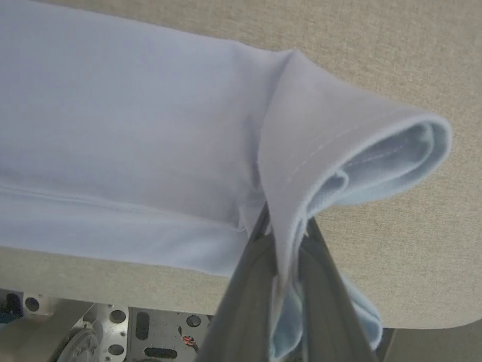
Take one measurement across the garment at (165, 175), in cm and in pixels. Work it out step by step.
Actual size: about 16.0 cm
Endpoints: (133, 261), (216, 39)
Size in pixels = sqrt((216 - 133)^2 + (261 - 39)^2) = 237 px
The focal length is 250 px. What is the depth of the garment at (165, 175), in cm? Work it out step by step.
Depth = focal length * actual size / size in pixels = 250 * 16.0 / 237 = 16.9 cm
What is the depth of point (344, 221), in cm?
19.7
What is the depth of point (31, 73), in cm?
13.9
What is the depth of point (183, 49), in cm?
14.8
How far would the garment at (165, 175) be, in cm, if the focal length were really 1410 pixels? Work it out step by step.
Depth = focal length * actual size / size in pixels = 1410 * 16.0 / 237 = 95.2 cm
